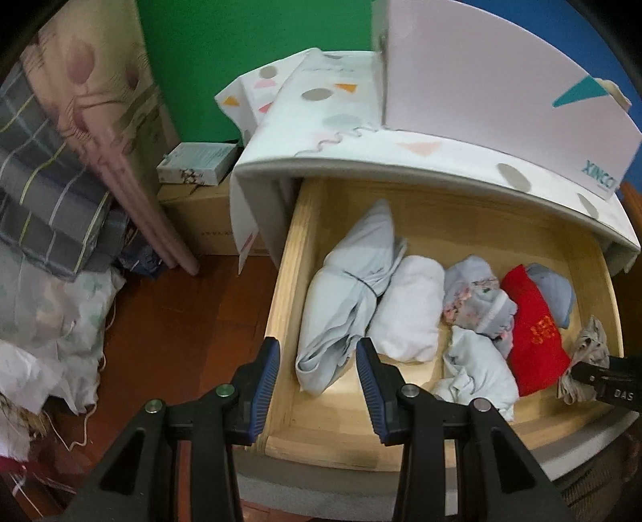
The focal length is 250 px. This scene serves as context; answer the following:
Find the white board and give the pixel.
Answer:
(501, 80)

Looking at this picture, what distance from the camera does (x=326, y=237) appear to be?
10.71 inches

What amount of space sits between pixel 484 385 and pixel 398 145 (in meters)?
0.193

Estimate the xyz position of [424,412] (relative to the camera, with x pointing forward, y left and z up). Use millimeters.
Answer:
(64, -34, -43)

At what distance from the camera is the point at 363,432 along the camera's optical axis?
0.181m

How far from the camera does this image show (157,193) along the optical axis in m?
0.481

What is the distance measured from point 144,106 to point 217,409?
54.9cm

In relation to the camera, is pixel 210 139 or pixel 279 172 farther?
pixel 210 139

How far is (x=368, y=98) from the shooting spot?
181 millimetres

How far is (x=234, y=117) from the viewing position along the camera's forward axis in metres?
0.355

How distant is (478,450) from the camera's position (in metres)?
0.046

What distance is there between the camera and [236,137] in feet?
1.691

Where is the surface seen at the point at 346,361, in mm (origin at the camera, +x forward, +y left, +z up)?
(192, -24, -69)

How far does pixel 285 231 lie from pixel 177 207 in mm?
401

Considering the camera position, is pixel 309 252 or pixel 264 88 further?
pixel 264 88

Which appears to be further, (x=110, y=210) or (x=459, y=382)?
(x=110, y=210)

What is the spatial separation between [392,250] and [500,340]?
131 millimetres

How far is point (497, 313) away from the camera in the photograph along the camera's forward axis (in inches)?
6.57

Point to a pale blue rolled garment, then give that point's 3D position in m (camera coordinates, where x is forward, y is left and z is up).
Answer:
[349,292], at (0.195, -0.026, -0.013)
